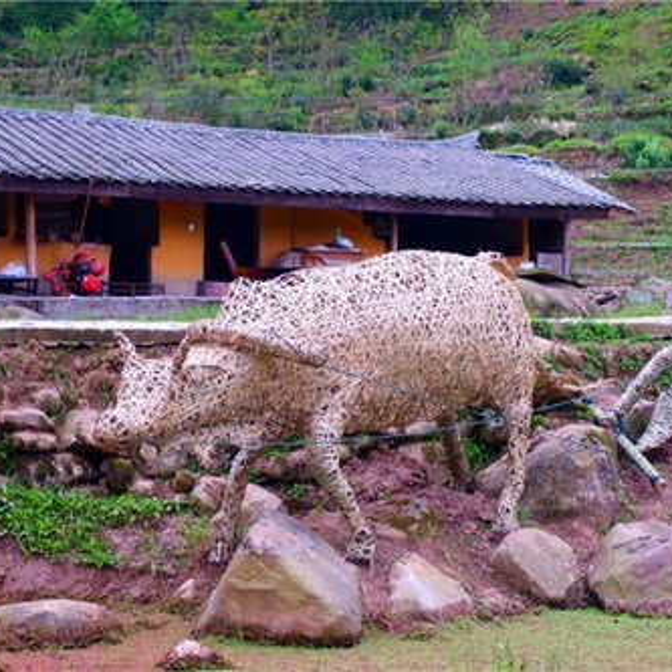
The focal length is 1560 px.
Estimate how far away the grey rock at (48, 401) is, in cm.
1189.8
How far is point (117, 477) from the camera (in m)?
11.492
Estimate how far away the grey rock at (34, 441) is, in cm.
1140.6
